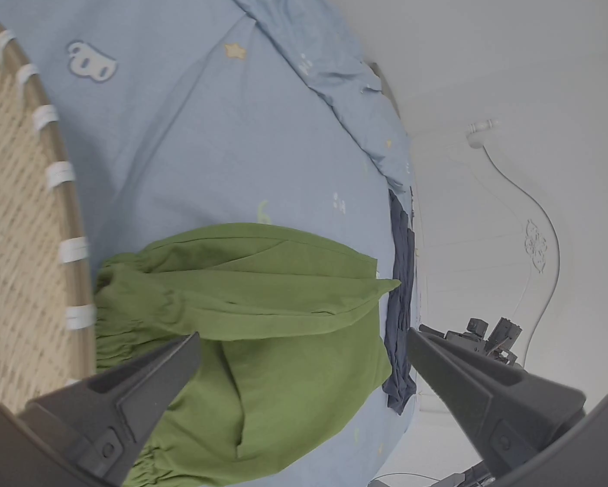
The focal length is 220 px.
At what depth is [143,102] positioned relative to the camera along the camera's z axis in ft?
0.474

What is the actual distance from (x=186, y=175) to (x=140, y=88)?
91 mm

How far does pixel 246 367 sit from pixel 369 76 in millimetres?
718

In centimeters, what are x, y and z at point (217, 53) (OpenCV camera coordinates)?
(-10.8, -23.0, 20.9)

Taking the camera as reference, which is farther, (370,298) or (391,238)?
(391,238)

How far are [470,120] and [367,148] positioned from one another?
100.1cm

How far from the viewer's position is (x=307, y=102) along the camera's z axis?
368 mm

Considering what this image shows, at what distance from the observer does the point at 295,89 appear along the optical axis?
0.341 metres

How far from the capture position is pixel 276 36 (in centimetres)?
29.5

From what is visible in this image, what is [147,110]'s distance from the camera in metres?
0.147

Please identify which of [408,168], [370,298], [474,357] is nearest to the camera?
[474,357]

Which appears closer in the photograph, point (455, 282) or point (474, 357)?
point (474, 357)

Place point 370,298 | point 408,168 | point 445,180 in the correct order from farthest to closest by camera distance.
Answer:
1. point 445,180
2. point 408,168
3. point 370,298

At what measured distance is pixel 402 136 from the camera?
761mm

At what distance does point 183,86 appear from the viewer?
175 millimetres

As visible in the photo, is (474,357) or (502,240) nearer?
(474,357)

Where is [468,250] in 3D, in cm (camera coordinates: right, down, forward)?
(72.6, 4.4, 86.2)

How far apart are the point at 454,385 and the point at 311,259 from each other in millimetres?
248

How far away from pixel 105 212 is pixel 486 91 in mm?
1807

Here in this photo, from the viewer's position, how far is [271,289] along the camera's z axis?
203 mm

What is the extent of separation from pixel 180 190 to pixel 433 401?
114.2 cm

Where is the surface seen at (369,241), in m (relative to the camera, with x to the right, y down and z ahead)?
(0.154, -0.004, 0.517)

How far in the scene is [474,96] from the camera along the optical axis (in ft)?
3.365
